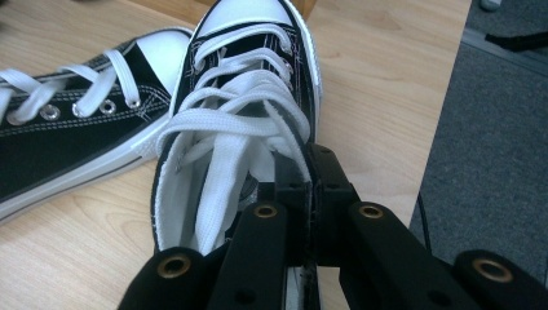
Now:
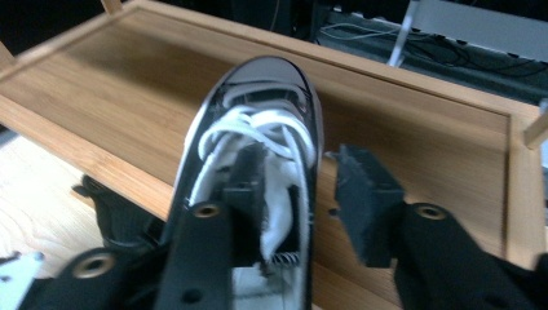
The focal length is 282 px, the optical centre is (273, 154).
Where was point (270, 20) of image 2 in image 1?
out of view
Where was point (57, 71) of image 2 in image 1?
out of view
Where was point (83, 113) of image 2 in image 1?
out of view
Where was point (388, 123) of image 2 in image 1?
out of view
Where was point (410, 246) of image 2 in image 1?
on the gripper
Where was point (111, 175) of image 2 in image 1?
out of view
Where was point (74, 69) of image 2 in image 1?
out of view
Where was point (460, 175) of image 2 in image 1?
out of view
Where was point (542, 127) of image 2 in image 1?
out of view
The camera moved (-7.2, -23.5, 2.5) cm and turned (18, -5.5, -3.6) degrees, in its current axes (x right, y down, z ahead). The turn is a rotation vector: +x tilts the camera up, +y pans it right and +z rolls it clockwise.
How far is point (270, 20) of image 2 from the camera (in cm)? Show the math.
Match in image 1: out of view, so can't triangulate
Depth ≈ 136.1 cm
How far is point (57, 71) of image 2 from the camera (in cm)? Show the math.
Match in image 1: out of view, so can't triangulate
Depth ≈ 28.1 cm
